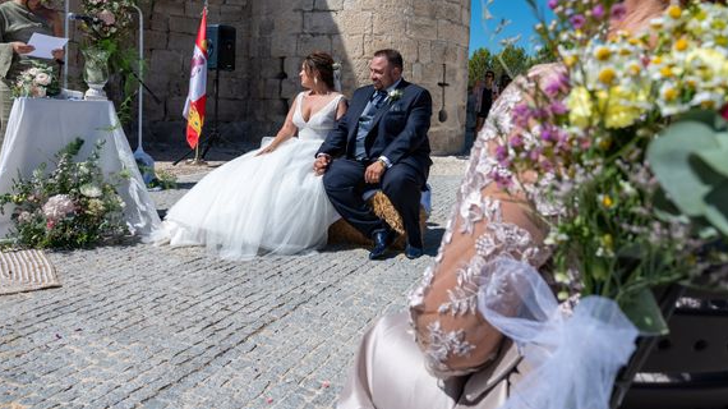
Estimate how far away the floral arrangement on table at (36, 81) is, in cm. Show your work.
Opposite edges: (12, 81), (60, 81)
True size ≈ 31.7 cm
Size in the image = 60 − 12 = 48 px
Focal length ≈ 650 px
Distance = focal length × true size / size in the image = 650 × 31.7 / 48 = 429.3 cm
